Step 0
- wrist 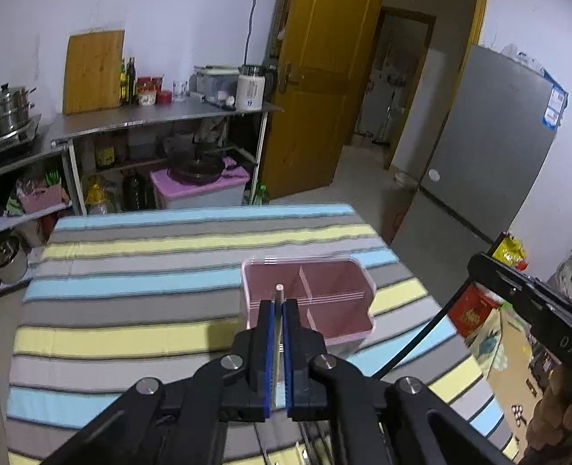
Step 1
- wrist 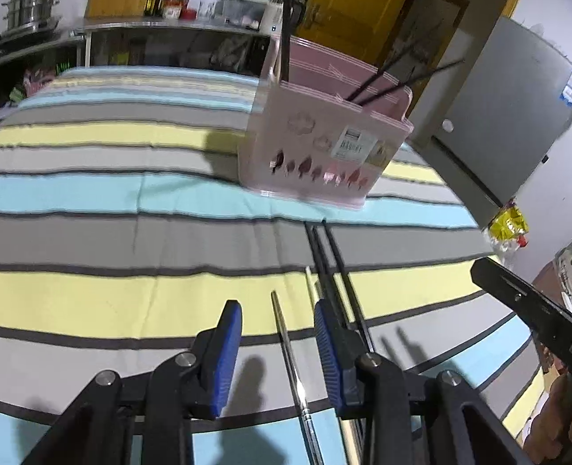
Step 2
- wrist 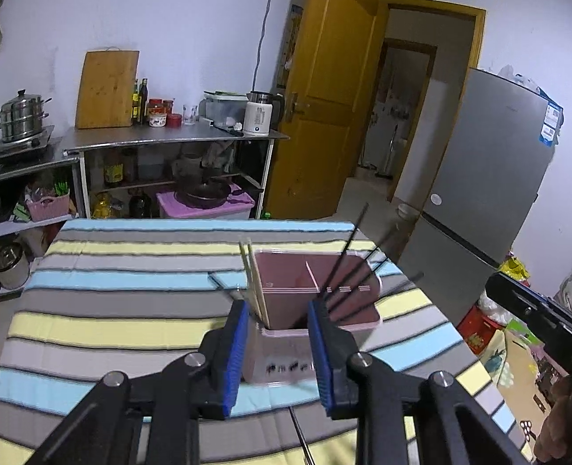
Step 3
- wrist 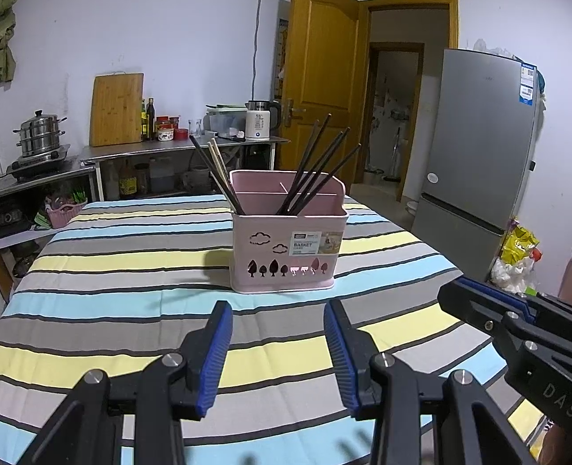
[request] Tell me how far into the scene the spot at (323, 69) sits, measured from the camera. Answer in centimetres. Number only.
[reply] 166.0
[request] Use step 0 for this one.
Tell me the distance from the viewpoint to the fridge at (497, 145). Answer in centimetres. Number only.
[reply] 83.4
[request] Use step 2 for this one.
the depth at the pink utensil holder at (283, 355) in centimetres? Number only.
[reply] 27.4
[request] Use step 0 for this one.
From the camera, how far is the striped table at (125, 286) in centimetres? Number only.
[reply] 37.4
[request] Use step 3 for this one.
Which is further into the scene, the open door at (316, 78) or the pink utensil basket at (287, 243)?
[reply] open door
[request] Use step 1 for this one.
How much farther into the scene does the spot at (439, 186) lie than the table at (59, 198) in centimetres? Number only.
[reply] 25.3
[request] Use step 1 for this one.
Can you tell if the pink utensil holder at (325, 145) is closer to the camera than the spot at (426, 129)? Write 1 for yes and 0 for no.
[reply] 1
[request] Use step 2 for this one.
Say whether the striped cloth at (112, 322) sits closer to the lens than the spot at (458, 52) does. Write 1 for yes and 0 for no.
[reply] 1
